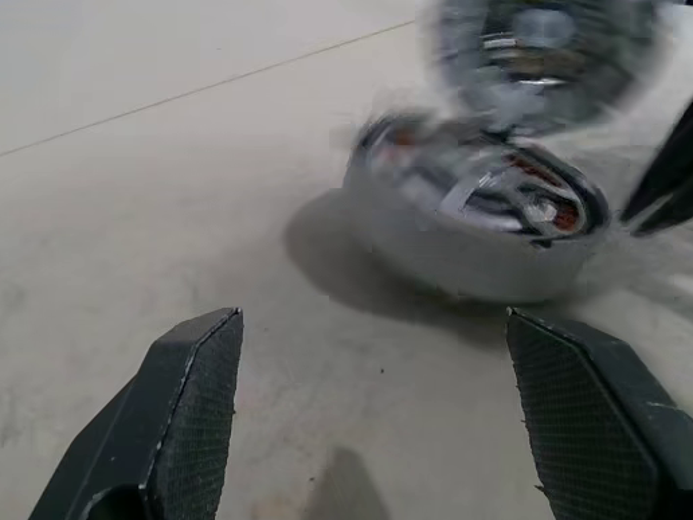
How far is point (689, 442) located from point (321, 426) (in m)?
0.100

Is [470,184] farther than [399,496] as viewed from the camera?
Yes

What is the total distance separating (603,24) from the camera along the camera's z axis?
0.162 m

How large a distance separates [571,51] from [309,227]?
115 millimetres

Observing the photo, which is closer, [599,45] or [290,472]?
[290,472]

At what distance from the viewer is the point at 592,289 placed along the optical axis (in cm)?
19.6

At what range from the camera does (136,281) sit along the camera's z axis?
195 millimetres

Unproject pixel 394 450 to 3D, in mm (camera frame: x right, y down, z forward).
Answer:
(13, 51, 140)

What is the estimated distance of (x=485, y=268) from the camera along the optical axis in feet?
0.531

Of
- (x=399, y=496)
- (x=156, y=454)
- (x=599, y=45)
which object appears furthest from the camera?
(x=599, y=45)

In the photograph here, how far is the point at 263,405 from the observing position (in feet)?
0.499

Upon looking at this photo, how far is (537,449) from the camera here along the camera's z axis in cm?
9.1

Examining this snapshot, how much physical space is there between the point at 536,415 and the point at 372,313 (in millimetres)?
94

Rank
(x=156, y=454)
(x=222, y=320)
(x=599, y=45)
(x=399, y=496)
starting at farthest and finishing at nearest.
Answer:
(x=599, y=45)
(x=399, y=496)
(x=222, y=320)
(x=156, y=454)

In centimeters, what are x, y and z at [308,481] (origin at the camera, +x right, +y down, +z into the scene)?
(-1.0, 5.7, 13.3)

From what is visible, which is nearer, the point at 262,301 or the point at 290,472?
the point at 290,472

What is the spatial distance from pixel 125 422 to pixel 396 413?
9.8 cm

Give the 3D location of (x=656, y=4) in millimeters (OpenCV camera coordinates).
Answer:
(88, -73, 153)

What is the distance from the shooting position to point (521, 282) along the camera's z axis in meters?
0.165

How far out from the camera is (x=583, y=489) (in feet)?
0.240

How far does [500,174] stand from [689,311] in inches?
3.31

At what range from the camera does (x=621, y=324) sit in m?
0.182

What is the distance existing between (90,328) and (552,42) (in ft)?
0.583
